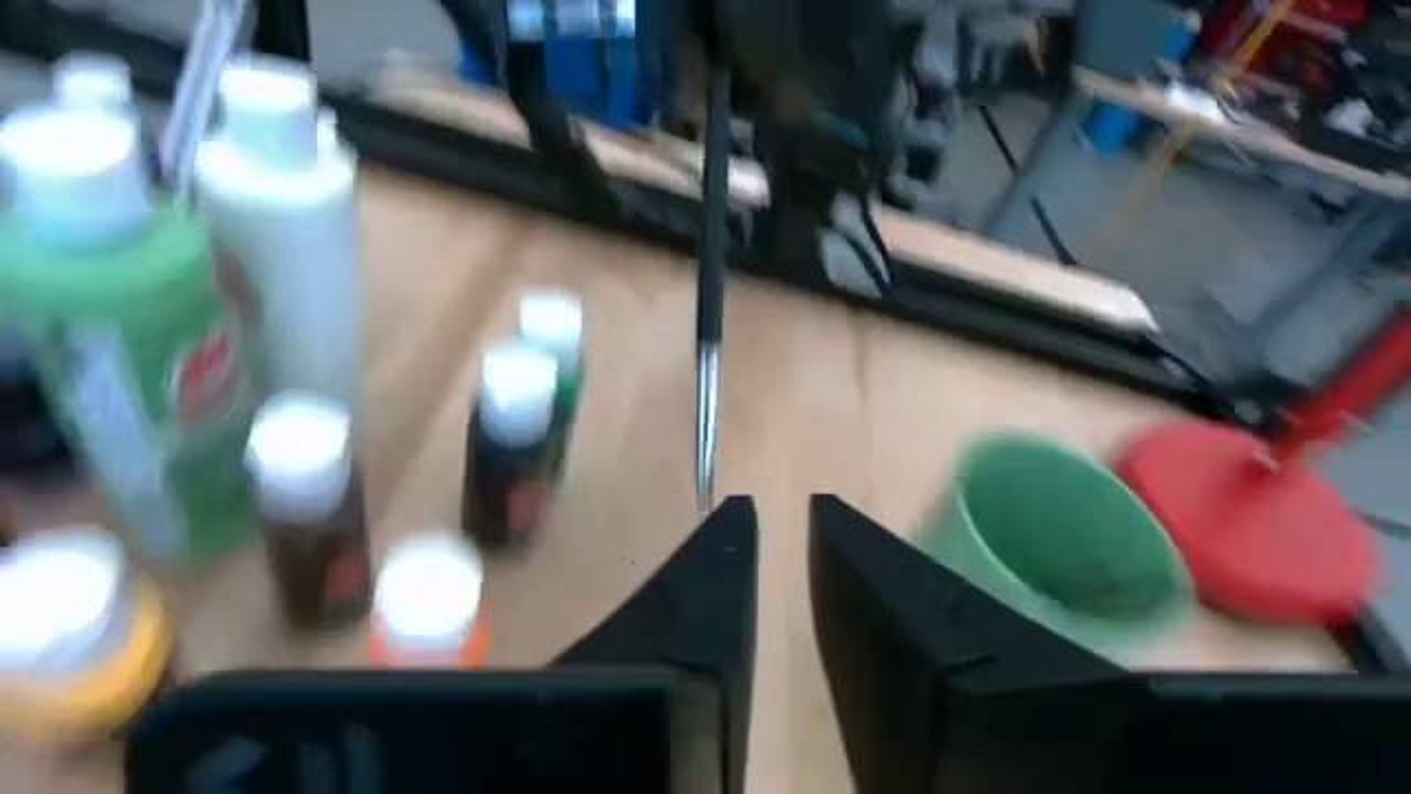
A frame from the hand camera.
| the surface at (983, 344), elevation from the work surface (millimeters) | 0 |
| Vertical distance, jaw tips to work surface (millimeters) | 197 |
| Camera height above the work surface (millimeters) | 281 |
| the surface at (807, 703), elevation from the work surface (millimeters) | 0 |
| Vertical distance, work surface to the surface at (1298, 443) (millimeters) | 82 |
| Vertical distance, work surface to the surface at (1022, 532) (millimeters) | 89 |
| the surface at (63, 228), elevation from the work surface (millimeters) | 144 |
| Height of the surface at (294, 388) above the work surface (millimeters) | 51 |
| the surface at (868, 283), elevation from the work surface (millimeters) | 19 |
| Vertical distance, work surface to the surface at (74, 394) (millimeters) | 92 |
